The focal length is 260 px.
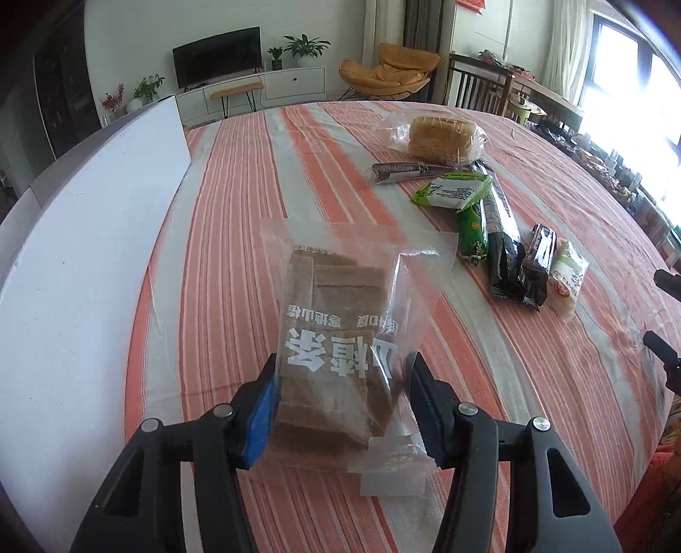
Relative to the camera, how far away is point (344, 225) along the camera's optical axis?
7.61 inches

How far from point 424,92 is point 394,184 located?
8.561 ft

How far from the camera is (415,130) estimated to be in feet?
0.77

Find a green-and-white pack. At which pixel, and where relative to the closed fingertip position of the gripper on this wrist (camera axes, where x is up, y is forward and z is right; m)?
(453, 192), offset (0.115, 0.055, 0.088)

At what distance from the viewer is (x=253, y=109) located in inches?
78.49

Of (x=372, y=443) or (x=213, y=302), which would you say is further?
(x=213, y=302)

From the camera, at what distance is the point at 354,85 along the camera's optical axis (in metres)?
1.50

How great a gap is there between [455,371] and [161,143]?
1.082ft

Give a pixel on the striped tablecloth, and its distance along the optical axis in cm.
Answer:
(221,204), 21.2 cm

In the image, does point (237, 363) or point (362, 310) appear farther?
point (237, 363)

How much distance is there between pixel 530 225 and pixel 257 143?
1.134ft

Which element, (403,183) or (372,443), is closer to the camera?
(372,443)

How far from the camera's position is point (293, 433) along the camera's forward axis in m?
0.09

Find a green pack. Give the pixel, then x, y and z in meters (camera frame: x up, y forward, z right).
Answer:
(471, 234), at (0.041, 0.167, 0.091)

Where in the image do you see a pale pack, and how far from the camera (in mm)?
(568, 279), 150 mm

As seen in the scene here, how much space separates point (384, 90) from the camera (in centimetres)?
145.6

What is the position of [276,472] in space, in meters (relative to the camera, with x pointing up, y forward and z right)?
(-0.083, 0.098, -0.031)

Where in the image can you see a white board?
[85,255]

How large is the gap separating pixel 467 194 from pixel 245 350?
0.616ft

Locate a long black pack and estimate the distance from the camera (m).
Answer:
(505, 251), 0.165 m

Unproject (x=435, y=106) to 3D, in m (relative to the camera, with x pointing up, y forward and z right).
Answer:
(0.440, 0.477, 0.216)

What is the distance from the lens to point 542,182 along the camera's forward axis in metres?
0.28

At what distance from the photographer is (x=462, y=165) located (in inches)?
9.12
